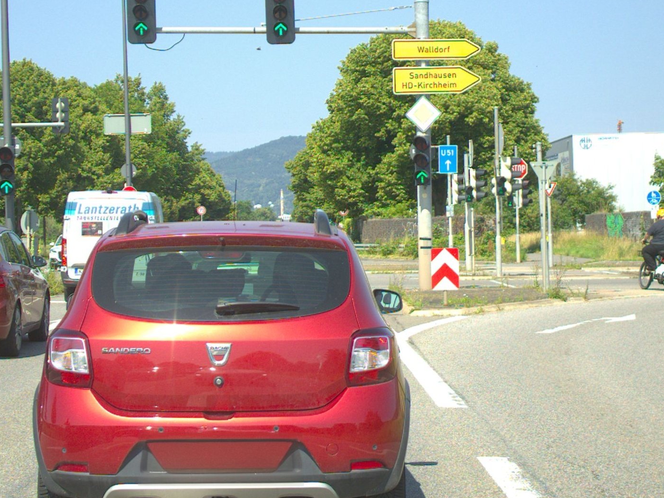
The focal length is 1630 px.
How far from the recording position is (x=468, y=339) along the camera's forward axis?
22191 millimetres

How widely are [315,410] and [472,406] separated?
701 centimetres

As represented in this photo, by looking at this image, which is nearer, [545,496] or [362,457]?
[362,457]

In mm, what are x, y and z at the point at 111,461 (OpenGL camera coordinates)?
(-955, -913, -7065)

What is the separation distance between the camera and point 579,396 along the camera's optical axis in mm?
14762

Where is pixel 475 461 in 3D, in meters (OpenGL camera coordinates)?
(0.93, -1.37, -10.66)

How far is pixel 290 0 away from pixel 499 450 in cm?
2663

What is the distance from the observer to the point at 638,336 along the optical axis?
2293cm

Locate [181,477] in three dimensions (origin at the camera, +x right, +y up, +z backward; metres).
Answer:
(-0.67, -1.01, -7.23)

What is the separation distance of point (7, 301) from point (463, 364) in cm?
519

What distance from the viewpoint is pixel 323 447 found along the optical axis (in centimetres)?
706

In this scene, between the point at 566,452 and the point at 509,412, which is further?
the point at 509,412

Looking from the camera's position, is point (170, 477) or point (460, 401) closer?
point (170, 477)

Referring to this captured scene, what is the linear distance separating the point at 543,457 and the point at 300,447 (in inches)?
165

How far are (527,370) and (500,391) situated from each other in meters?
2.27

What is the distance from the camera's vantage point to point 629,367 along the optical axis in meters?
18.0

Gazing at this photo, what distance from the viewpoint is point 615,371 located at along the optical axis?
17405 mm

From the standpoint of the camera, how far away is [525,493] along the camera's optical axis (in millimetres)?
9339

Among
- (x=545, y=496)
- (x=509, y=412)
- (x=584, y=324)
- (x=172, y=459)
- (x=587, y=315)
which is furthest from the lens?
(x=587, y=315)

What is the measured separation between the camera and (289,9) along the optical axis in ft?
121

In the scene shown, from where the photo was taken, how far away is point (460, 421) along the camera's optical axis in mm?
12712

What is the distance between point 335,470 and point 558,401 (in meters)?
7.52

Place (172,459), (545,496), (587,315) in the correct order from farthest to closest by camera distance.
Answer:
(587,315) > (545,496) > (172,459)
